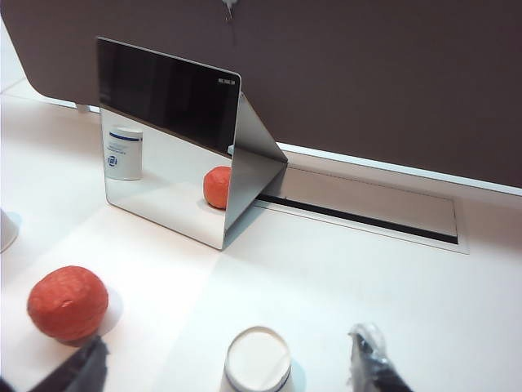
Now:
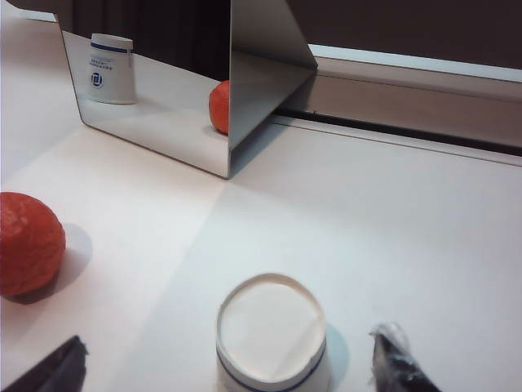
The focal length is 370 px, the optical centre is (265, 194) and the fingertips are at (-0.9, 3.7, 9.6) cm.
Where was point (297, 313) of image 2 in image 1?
[273, 351]
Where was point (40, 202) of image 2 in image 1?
[93, 273]
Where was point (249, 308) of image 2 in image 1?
[246, 348]
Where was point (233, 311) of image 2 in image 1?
[236, 350]
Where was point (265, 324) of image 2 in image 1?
[255, 358]
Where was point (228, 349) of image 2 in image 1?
[234, 373]
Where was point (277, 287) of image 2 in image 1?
[262, 335]
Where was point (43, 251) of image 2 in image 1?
[97, 308]
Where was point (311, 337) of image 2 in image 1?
[282, 365]
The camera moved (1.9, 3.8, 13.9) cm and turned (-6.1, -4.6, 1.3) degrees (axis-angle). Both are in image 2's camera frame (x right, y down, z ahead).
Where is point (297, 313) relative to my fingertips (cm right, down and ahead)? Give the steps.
Same point in image 1: (273, 351)
Lens distortion: small
Without the rotation = (273, 351) rotated by (6.1, 4.6, -1.3) degrees = (305, 306)
Shift in x = 305 - 297 = 8 px, too small to triangulate
Depth by eye ≈ 18.5 cm
Right of the camera = (x - centre x) × depth / focal length = (297 - 265) × 18.5 / 370 = 1.6 cm
Down from the camera = (y - centre y) × depth / focal length = (313 - 194) × 18.5 / 370 = 6.0 cm
From the fingertips = (right, down, depth) - fingertips = (1.6, 6.0, 18.5) - (-0.9, 3.7, 9.6) = (2.5, 2.3, 8.9) cm
Between the fingers? no
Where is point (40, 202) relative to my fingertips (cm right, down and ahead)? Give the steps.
Same point in image 1: (93, 273)
Lens distortion: small
Without the rotation = (93, 273) rotated by (6.1, 4.6, -1.3) degrees = (132, 234)
Shift in x = 132 - 40 = 92 px
Pixels from centre = 132 - 265 = -133 px
Depth = (focal length × move right - pixels from centre × move ahead) / shift = (370 × 1.9 - (-133) × 13.9) / 92 = (703 - (-1848.7)) / 92 = 2551.7 / 92 = 27.7 cm
Right of the camera = (x - centre x) × depth / focal length = (40 - 265) × 27.7 / 370 = -16.8 cm
Down from the camera = (y - centre y) × depth / focal length = (202 - 194) × 27.7 / 370 = 0.6 cm
From the fingertips = (right, down, depth) - fingertips = (-16.8, 0.6, 27.7) - (-0.9, 3.7, 9.6) = (-15.9, -3.1, 18.1) cm
Between the fingers? no
